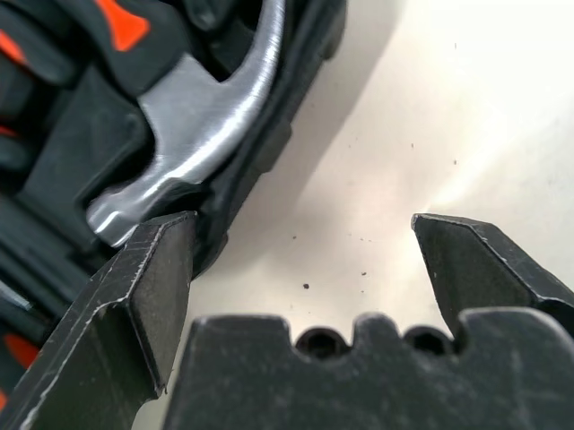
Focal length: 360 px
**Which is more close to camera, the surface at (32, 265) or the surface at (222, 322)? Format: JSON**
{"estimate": "surface at (222, 322)"}

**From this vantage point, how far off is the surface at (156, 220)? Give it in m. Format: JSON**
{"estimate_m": 0.094}

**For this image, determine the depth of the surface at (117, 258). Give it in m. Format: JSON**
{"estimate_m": 0.070}

